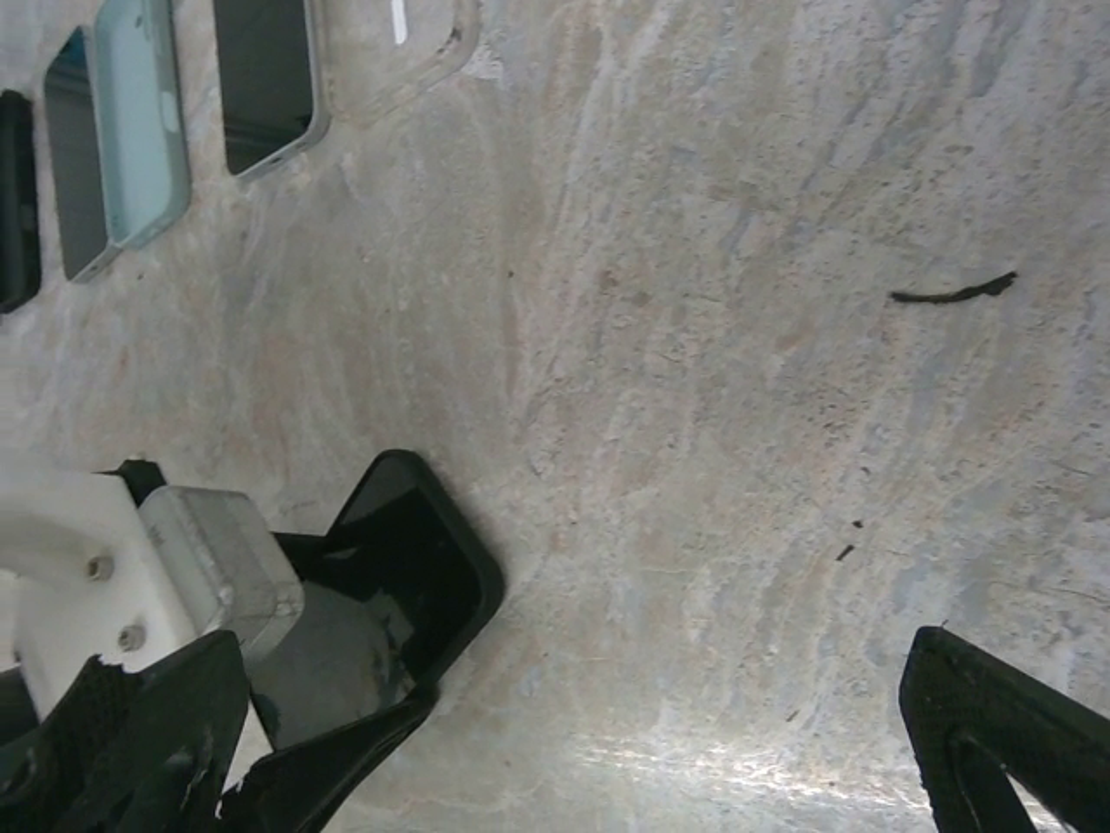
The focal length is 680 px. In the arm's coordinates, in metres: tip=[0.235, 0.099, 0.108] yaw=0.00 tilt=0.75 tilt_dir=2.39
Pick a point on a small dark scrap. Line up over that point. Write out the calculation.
Small dark scrap: pixel (992, 287)
Where the gripper would land: (791, 559)
Offset right in the image ≈ 0.046 m
Offset up in the image ≈ 0.066 m
Image right, in the arm's axes = (cos(yaw), sin(yaw)) = (cos(0.00), sin(0.00)) = (1.000, 0.000)
Image up, in the arm's axes = (-sin(yaw), cos(yaw)) = (0.000, 1.000)
Move = offset right × image right + offset up × image up = 0.046 × (1.000, 0.000) + 0.066 × (0.000, 1.000) = (0.046, 0.066) m
Target = tip + move = (0.235, 0.099) + (0.046, 0.066) = (0.281, 0.165) m
Distance to move = √(0.046² + 0.066²) = 0.080 m
Lined up already (within 0.02 m)? 0.080 ≥ 0.02, so no
